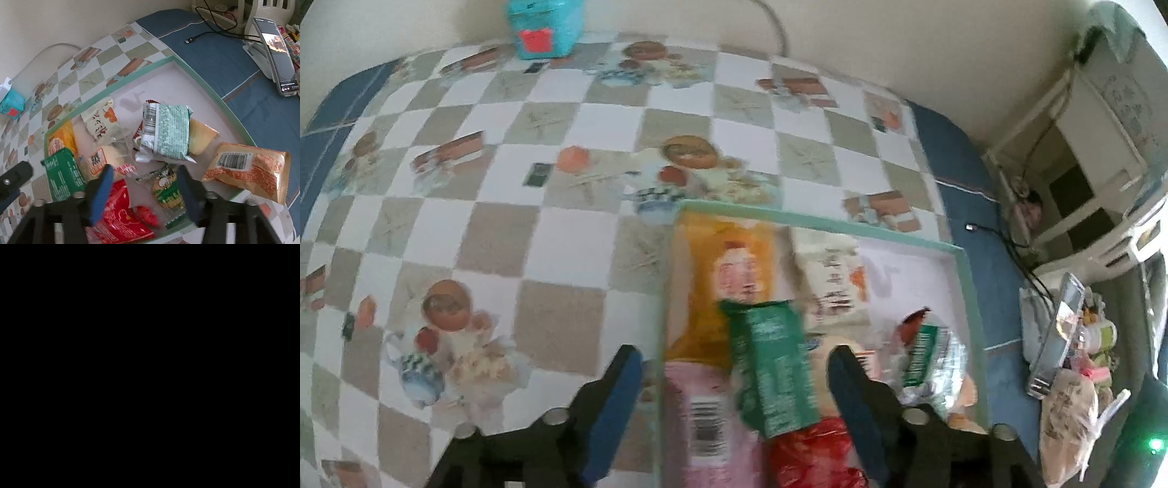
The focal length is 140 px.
**From where this photo was taken, how far away is the small candy at 147,215 (cm)?**
~14.3 cm

**What is the depth value of point 172,45 (cm)?**
~29.3 cm

**Who is nearer to the camera, the tray at 215,98 or the chip bag at 248,170?**
The chip bag

